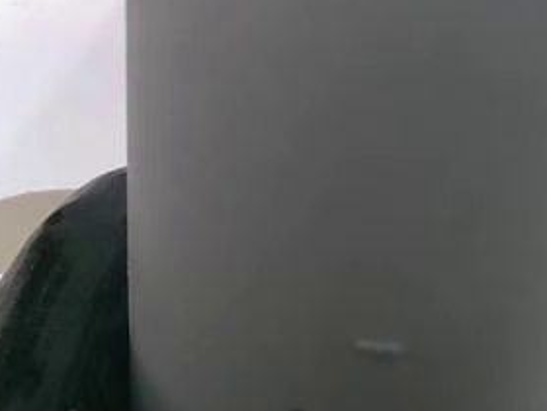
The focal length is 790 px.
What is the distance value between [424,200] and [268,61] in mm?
14

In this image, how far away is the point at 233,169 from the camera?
0.053m

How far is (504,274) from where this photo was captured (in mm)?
54

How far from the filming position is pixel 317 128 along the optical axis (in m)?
0.051

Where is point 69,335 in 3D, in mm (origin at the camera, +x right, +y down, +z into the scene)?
(-15, 9, 59)

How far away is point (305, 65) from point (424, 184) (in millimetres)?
11

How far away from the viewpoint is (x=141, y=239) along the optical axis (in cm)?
6.1

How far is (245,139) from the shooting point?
2.05 inches

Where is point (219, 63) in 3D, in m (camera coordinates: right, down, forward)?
(-0.003, -0.009, 0.051)

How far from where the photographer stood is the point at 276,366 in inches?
2.28

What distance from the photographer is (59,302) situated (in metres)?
0.061

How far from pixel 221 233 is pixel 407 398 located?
0.018m

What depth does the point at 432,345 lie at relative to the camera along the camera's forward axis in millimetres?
56

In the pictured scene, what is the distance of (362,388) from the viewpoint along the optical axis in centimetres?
5.8

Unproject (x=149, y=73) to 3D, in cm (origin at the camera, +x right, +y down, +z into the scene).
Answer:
(-0.9, -0.9, 5.4)

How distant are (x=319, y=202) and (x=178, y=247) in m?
0.011
